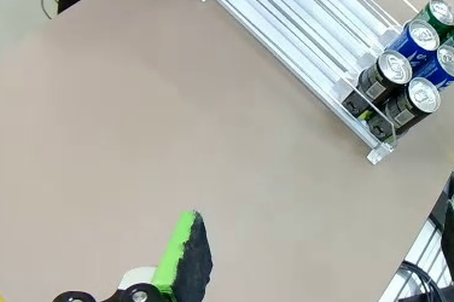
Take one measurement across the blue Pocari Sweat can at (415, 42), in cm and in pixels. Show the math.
Physical size ~ 5.9 cm
Edge pixels: (402, 31), (434, 57)
Size in the image = sqrt((434 - 402)**2 + (57 - 31)**2) = 41 px
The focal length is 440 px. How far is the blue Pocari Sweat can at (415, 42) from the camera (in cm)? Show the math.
Depth = focal length * physical size / size in the image = 440 * 5.9 / 41 = 63.3 cm
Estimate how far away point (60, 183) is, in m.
0.47
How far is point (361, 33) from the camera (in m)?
0.74
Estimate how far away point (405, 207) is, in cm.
62.4
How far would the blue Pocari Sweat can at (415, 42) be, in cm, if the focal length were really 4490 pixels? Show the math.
Depth = focal length * physical size / size in the image = 4490 * 5.9 / 41 = 646.1 cm
